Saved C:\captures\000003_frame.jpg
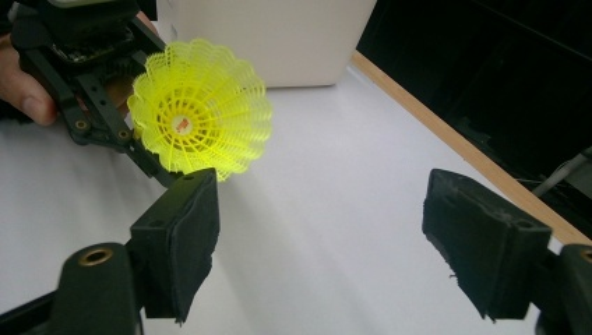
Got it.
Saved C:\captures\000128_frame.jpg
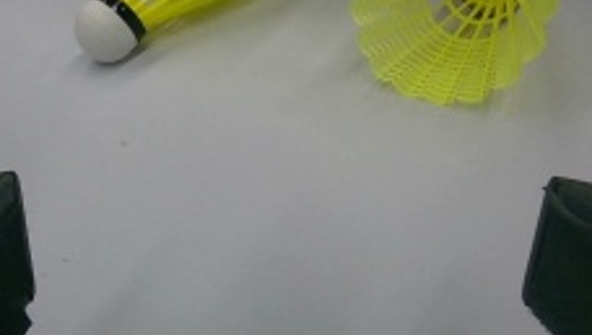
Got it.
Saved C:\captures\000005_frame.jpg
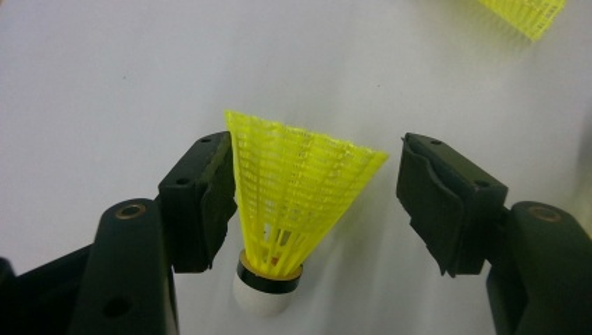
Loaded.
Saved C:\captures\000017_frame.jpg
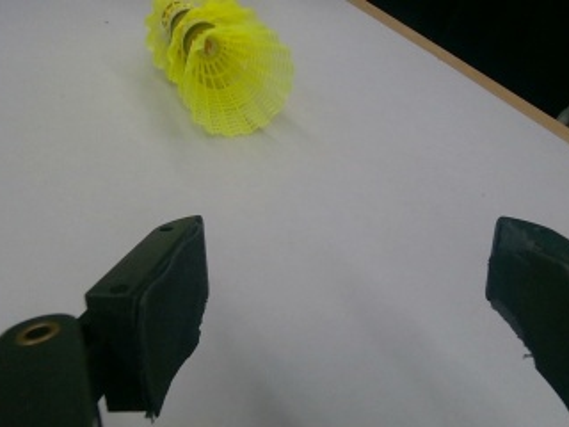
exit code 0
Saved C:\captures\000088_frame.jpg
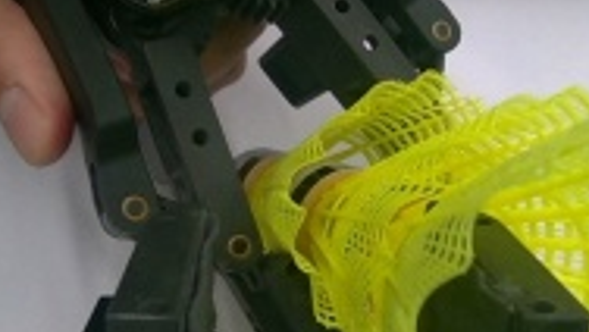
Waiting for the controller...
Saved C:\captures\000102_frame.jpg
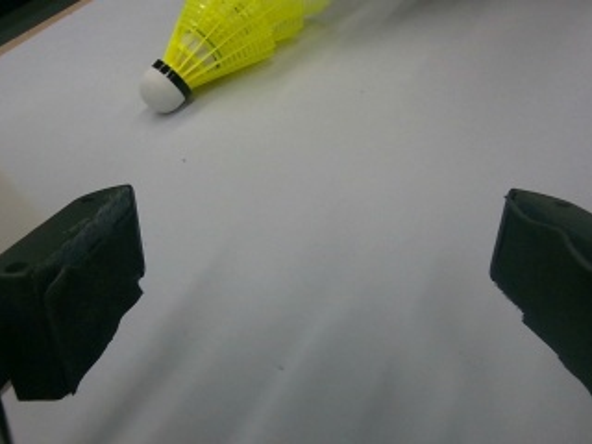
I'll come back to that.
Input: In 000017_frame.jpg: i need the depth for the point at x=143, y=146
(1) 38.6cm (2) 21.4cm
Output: 2
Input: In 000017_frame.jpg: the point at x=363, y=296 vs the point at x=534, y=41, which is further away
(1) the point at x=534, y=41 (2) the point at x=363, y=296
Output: 1
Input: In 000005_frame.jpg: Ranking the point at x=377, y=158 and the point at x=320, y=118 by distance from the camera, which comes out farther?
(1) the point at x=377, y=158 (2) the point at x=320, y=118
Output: 2
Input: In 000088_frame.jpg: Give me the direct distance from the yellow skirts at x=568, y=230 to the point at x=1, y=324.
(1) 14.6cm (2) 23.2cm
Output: 1
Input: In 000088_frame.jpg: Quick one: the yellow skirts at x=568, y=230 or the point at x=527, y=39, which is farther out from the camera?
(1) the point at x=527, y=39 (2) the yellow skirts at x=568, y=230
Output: 1
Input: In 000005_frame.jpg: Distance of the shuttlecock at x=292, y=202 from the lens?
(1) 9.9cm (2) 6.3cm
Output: 1
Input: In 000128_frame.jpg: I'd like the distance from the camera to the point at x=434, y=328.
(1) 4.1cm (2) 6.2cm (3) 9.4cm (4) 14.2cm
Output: 4
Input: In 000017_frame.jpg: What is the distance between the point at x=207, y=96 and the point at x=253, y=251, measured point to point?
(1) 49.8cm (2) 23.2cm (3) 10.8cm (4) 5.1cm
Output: 3
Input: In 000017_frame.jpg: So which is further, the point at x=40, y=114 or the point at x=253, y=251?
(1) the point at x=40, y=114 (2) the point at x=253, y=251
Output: 1
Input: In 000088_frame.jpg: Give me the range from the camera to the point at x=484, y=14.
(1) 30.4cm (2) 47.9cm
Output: 1
